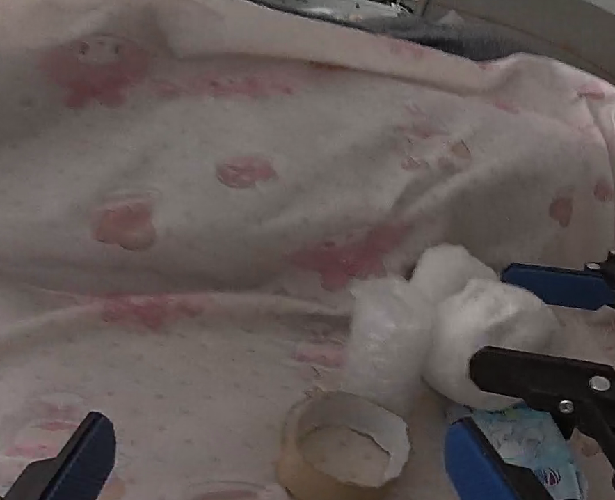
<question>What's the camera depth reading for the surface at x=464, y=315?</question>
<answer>It's 6.1 inches away.</answer>
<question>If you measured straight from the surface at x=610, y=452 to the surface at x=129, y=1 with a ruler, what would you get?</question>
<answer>About 11.9 inches apart.</answer>
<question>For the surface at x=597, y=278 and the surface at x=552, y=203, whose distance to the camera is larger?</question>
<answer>The surface at x=552, y=203 sits farther back.</answer>
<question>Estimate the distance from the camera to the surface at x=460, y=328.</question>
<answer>Maybe 6.1 inches.</answer>
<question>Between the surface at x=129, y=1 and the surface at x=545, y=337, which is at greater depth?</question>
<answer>The surface at x=129, y=1 is deeper.</answer>
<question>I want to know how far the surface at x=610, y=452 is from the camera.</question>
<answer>The camera is 3.7 inches from the surface at x=610, y=452.</answer>
